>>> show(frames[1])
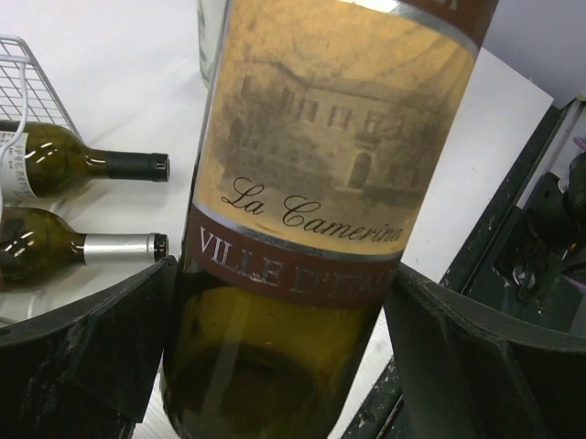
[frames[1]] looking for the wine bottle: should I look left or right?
left
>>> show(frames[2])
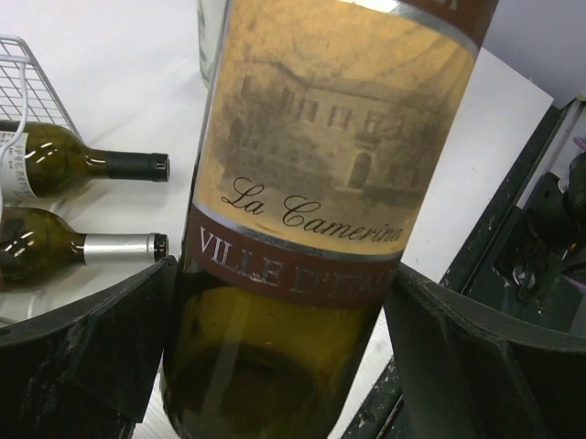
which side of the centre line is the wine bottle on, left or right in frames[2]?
left
